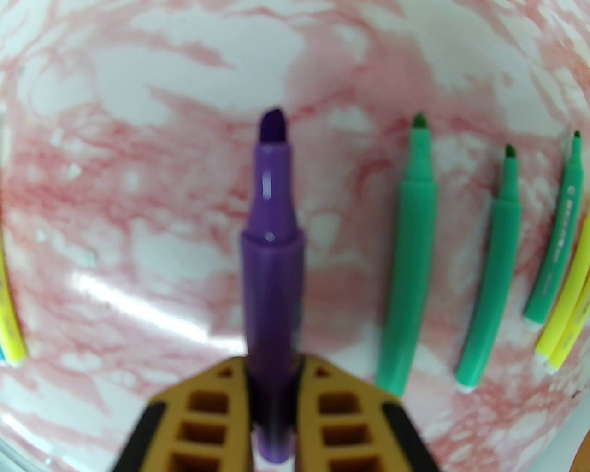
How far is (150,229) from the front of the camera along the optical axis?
0.110m

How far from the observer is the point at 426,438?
0.135 metres

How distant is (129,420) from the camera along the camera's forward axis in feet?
0.409

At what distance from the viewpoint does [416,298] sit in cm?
10.5

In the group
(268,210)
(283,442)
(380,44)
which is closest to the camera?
(268,210)

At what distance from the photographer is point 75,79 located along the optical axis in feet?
0.326

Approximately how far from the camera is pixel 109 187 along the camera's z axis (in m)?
0.107

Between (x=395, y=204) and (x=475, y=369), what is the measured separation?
0.311 feet

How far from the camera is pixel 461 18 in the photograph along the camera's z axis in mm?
100

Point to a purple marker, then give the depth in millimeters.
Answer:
(272, 257), 60 millimeters

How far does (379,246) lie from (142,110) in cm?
10.5

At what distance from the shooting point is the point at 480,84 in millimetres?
105

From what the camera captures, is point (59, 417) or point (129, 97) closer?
point (129, 97)

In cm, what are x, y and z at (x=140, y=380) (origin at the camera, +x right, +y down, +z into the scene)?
(-6.4, 7.4, 12.0)

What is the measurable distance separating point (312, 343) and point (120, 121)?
0.385 ft

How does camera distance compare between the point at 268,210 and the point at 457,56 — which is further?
the point at 457,56

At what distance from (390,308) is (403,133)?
6.8 cm

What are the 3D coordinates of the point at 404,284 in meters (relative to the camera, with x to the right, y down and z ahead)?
(0.047, 0.023, 0.106)
